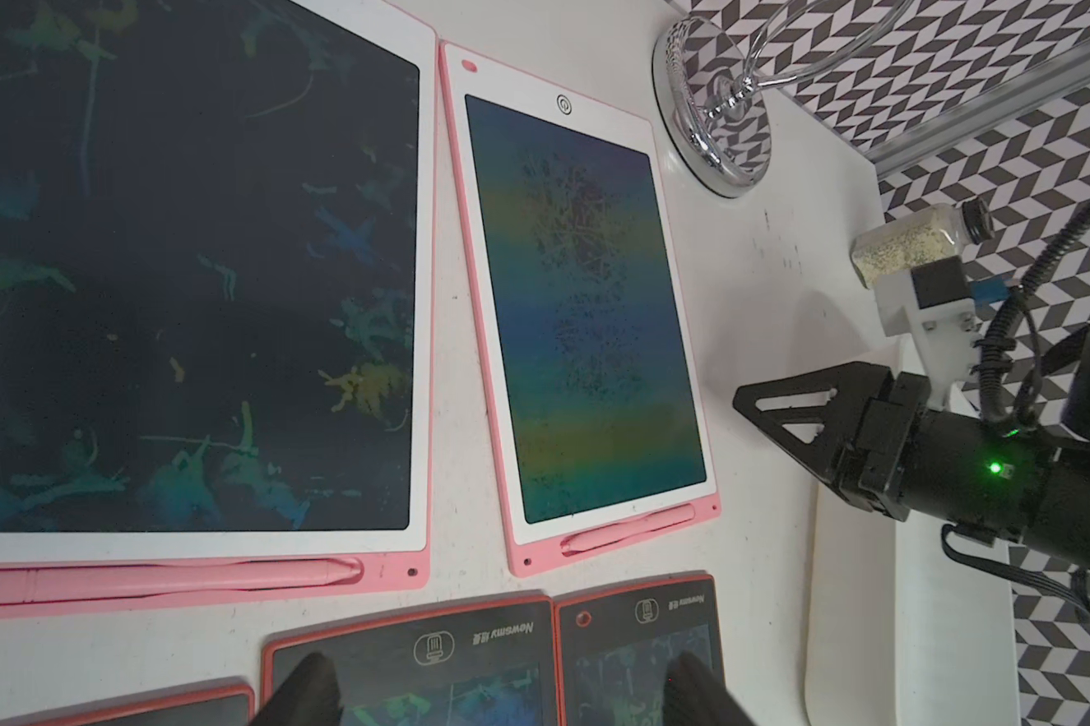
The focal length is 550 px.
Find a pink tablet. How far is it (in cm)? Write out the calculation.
Location: (580, 317)
Edge pixels: (551, 83), (615, 548)
Span in pixels = √((615 - 551)² + (548 - 83)²) = 469 px
True span ≈ 29.0 cm
Depth = focal length × true span / span in pixels = 550 × 29.0 / 469 = 34.0 cm
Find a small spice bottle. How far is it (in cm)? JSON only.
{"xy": [925, 235], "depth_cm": 58.0}
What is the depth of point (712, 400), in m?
0.420
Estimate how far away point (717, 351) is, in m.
0.436
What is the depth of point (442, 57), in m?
0.328
